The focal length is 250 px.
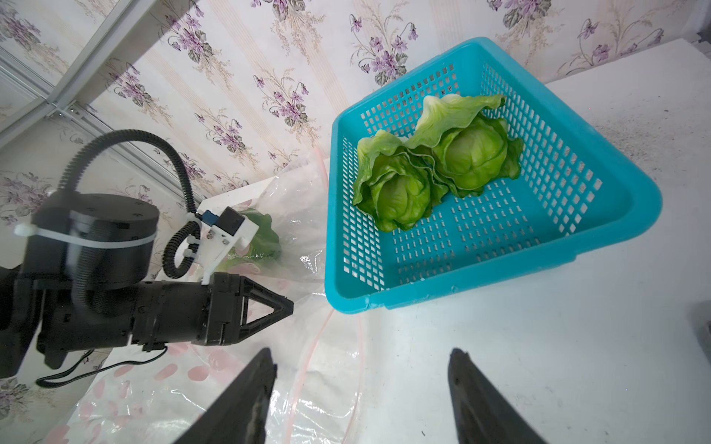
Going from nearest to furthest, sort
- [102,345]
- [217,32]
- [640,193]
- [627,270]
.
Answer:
[640,193] → [102,345] → [627,270] → [217,32]

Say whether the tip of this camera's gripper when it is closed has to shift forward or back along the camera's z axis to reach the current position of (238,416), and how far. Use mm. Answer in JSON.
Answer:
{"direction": "back", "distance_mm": 26}

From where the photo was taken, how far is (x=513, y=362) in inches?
9.22

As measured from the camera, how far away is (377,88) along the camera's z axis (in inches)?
20.27

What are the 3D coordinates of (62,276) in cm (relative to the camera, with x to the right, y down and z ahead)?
(-22.7, 4.0, 19.1)

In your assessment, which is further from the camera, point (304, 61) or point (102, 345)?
point (304, 61)

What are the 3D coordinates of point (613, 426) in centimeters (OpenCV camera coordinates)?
(19.2, 14.5, 18.7)

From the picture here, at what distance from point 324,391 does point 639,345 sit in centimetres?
30.5

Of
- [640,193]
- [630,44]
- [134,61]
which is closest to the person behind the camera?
[640,193]

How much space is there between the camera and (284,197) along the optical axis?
60.1 cm

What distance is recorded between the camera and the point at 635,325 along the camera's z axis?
8.26 inches

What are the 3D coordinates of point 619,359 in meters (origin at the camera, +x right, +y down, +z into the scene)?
(0.214, 0.106, 0.204)

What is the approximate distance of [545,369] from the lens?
0.221 m

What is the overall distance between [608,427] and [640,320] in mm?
86

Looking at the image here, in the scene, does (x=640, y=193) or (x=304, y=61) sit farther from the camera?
(x=304, y=61)

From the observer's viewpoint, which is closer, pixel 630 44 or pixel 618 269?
pixel 618 269

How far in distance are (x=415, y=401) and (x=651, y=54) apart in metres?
0.525

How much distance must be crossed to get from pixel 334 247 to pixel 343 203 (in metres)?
0.075

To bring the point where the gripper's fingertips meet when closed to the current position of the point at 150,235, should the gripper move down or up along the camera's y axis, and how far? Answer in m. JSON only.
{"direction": "up", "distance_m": 0.038}

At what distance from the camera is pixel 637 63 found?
13.50 inches

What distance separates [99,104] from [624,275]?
3.437 feet

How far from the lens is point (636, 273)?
0.227 m

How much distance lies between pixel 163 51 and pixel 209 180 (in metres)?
0.354

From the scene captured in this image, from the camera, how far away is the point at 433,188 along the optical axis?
0.341 metres

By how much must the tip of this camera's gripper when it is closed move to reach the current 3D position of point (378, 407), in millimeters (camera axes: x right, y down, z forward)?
(21, 137, 172)

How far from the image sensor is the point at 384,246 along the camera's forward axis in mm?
362

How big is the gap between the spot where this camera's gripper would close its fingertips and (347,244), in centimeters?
20.5
